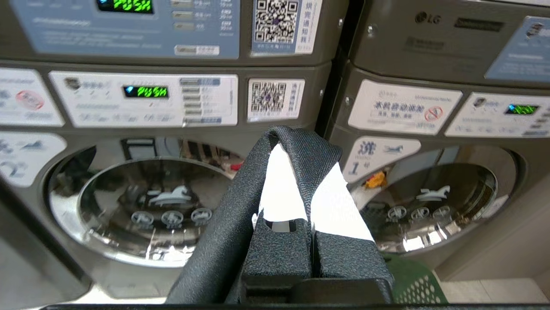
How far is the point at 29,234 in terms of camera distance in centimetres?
76.1

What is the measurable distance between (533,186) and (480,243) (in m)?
0.356

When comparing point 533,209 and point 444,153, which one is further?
point 533,209

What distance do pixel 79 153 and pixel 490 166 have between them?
3.083 feet

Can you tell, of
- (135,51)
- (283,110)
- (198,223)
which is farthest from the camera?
(198,223)

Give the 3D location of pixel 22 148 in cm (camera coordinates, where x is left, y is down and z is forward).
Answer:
(46.2, -1.2, 50.7)

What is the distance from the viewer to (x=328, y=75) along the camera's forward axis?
525mm

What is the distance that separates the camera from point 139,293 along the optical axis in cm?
104.2

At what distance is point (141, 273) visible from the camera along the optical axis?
3.034ft

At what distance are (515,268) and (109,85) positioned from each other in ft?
5.409

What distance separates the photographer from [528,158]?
2.263 feet

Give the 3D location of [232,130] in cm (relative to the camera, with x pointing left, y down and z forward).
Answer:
(8.5, -4.8, 54.4)

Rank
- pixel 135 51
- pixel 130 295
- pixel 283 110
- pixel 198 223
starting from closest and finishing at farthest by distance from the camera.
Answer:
pixel 135 51 → pixel 283 110 → pixel 198 223 → pixel 130 295

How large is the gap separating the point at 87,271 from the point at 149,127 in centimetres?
68.3

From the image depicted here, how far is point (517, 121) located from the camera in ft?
1.893

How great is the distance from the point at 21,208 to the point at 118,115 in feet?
1.646

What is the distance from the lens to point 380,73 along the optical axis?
1.595 feet

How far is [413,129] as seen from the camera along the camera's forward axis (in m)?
0.574

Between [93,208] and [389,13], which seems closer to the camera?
[389,13]

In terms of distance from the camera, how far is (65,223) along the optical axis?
682mm

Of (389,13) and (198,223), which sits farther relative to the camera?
(198,223)

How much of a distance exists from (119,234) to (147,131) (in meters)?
0.412

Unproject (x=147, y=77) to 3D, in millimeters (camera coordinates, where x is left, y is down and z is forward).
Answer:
(201, -121, 436)
